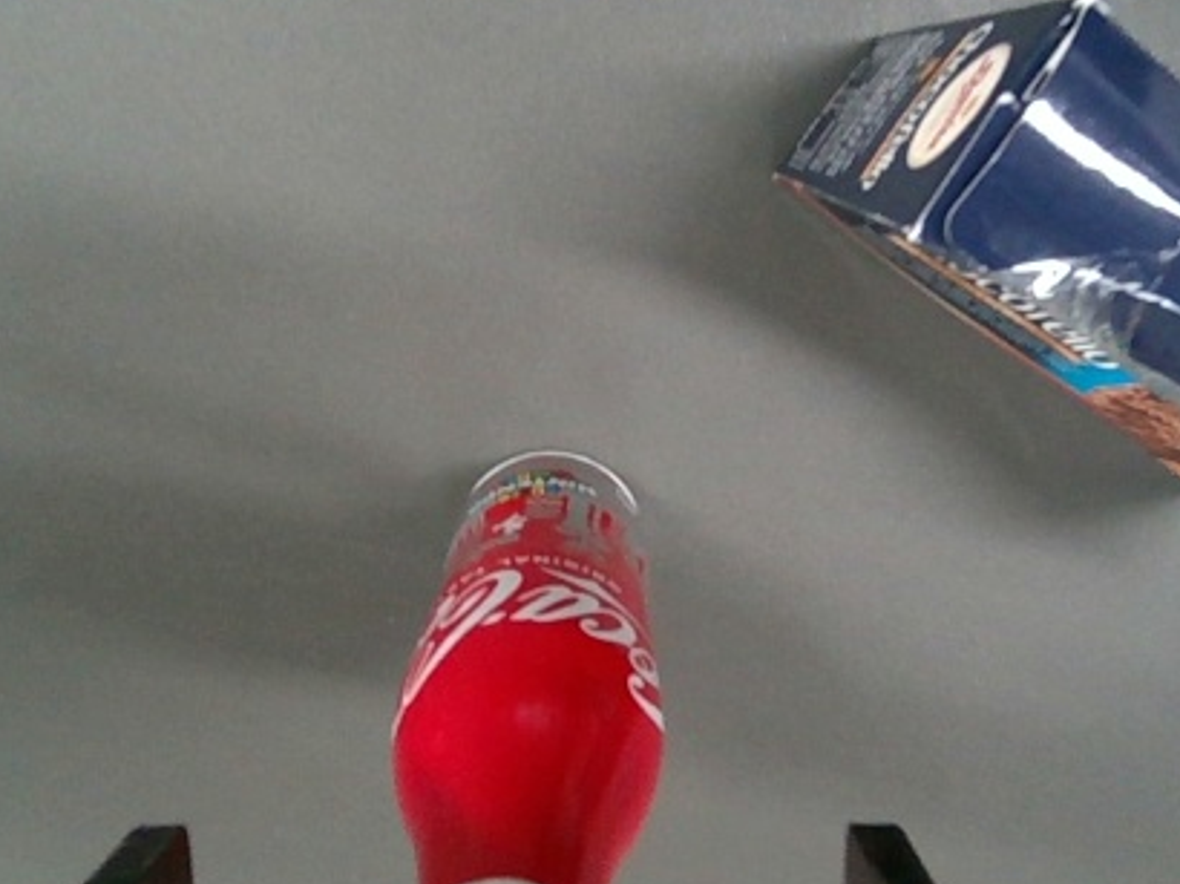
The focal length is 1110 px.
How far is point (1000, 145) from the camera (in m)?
0.167
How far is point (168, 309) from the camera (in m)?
0.297
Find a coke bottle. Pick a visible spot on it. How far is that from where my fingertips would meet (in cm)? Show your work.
Where the fingertips would meet: pixel (508, 845), depth ≈ 15.5 cm
Coke bottle: pixel (528, 706), depth ≈ 19.2 cm
Ahead = object depth − fingertip depth = 19.2 − 15.5 = 3.7 cm
Right of the fingertips ≈ 0.1 cm
Down from the fingertips ≈ -1.1 cm
Straight-line distance = √(ahead² + right² + down²) = √(3.7² + 0.1² + (-1.1)²) = 3.9 cm
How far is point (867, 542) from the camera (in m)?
0.319
